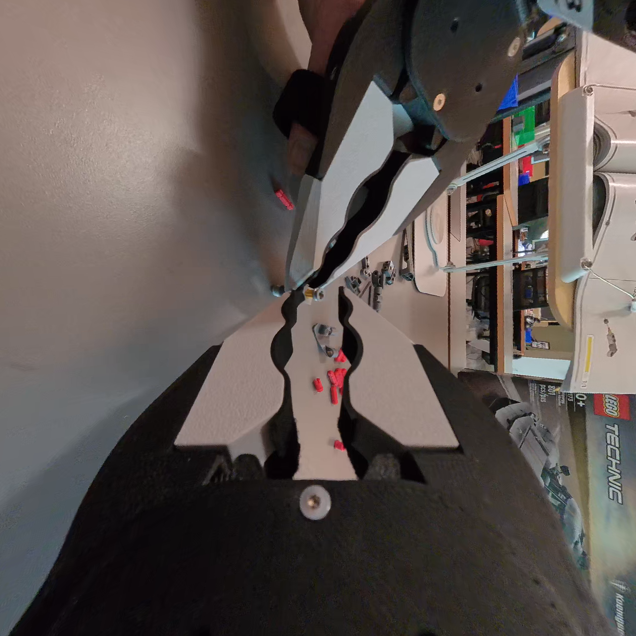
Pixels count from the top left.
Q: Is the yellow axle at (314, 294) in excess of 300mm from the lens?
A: No
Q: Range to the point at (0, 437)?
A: 87mm
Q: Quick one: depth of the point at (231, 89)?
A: 153mm
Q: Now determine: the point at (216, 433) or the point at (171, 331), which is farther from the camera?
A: The point at (171, 331)
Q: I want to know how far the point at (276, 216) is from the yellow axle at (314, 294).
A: 66mm
